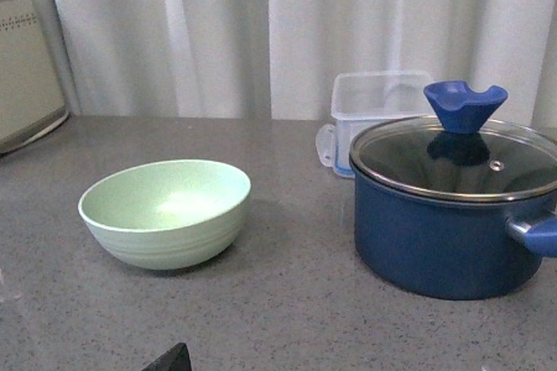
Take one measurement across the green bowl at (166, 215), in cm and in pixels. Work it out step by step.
True size ≈ 12.2 cm
Edge pixels: (81, 214), (246, 214)
Size in the image = 246 - 81 = 165 px
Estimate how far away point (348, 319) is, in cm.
34.2
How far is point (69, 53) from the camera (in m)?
0.706
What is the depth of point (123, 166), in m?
0.594
